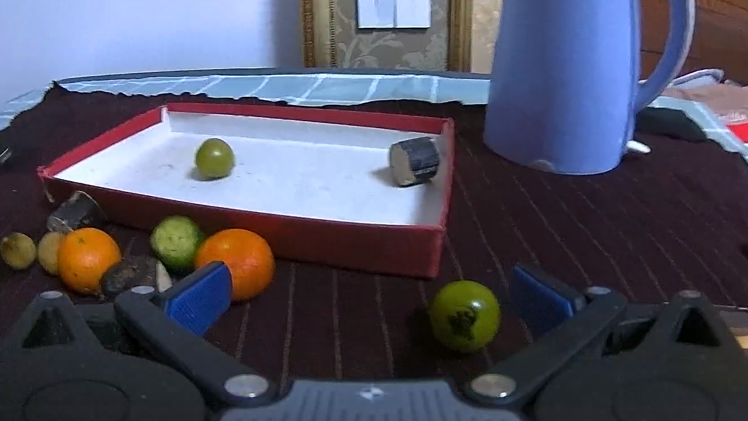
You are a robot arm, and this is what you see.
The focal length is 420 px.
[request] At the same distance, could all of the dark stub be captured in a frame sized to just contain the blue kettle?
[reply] yes
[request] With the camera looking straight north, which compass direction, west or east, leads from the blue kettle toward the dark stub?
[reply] west
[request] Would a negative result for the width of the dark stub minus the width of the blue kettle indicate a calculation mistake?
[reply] no
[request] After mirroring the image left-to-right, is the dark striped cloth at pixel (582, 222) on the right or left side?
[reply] left
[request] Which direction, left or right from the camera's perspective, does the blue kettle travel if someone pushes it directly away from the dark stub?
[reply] right
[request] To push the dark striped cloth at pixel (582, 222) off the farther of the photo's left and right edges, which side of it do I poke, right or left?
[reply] right
